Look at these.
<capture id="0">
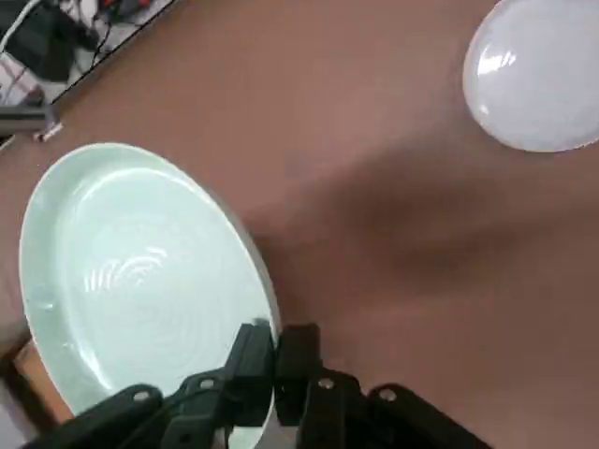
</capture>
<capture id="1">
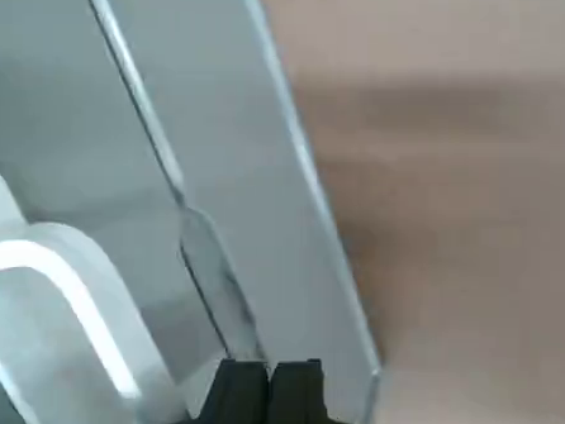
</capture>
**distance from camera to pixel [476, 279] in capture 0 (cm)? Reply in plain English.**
The picture puts pixel [476, 279] in capture 0 at a depth of 48.4cm.

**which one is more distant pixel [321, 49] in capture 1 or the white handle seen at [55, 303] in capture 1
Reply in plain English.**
When pixel [321, 49] in capture 1 and the white handle seen at [55, 303] in capture 1 are compared by camera distance, the farther is pixel [321, 49] in capture 1.

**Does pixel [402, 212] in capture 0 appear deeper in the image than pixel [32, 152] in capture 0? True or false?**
False

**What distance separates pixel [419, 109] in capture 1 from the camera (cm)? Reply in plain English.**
The depth of pixel [419, 109] in capture 1 is 33.0cm.

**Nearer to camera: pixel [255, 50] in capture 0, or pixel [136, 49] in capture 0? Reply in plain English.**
Comparing pixel [255, 50] in capture 0 and pixel [136, 49] in capture 0, the smaller distance from the camera belongs to pixel [255, 50] in capture 0.

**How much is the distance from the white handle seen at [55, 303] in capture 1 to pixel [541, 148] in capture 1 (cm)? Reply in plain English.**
In the real scene, the white handle seen at [55, 303] in capture 1 and pixel [541, 148] in capture 1 are separated by 29.9cm, point to point.

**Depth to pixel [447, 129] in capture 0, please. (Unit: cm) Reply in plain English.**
Relative to the camera, pixel [447, 129] in capture 0 sits at a depth of 45.2cm.

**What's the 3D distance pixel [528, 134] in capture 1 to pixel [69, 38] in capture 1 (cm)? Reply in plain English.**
In the real scene, pixel [528, 134] in capture 1 and pixel [69, 38] in capture 1 are separated by 27.2cm, point to point.

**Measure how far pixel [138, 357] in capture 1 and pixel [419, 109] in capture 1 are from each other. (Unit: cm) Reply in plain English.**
Straight-line distance, pixel [138, 357] in capture 1 to pixel [419, 109] in capture 1: 26.2cm.

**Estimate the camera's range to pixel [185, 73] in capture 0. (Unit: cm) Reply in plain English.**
Pixel [185, 73] in capture 0 appears at a camera distance of 58.3cm.

